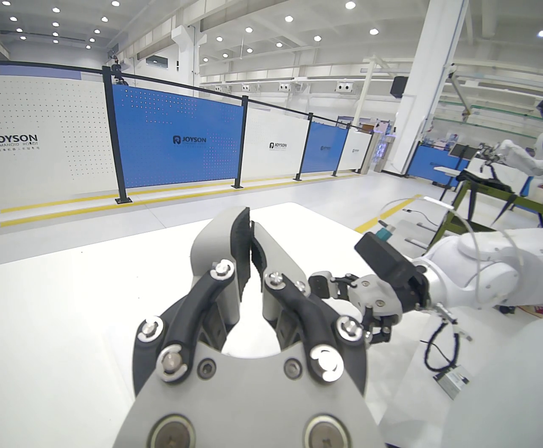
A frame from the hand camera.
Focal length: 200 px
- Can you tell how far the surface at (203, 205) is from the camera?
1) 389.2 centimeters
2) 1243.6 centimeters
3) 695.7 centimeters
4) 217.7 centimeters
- 4) 217.7 centimeters
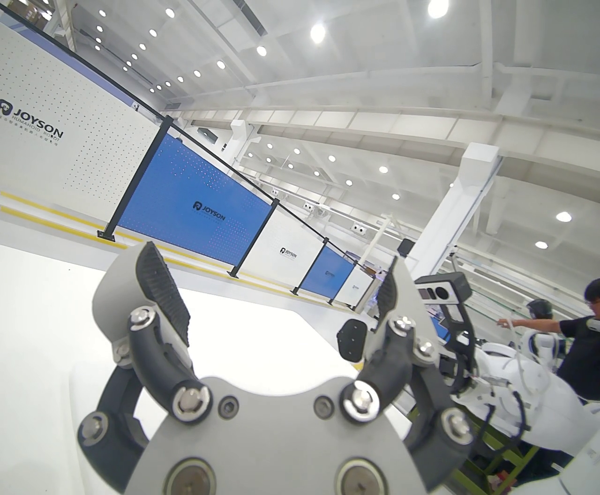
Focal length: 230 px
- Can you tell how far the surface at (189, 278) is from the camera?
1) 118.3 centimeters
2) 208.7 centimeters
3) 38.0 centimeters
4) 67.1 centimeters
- 2) 208.7 centimeters
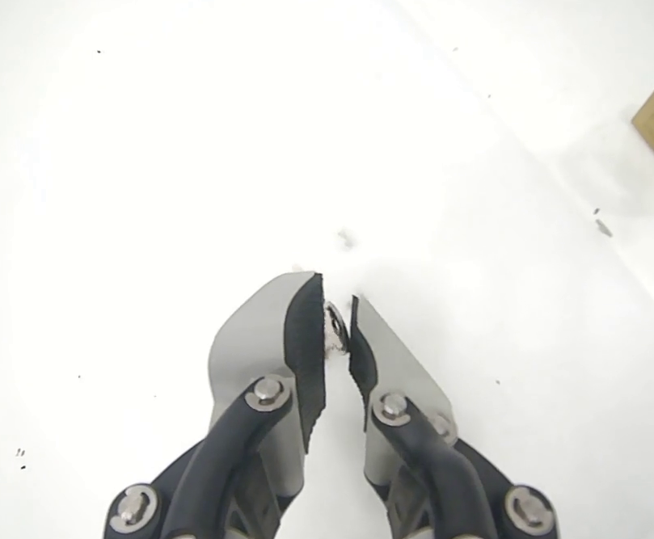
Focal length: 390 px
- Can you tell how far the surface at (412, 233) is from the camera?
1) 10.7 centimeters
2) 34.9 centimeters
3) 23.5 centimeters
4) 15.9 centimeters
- 4) 15.9 centimeters
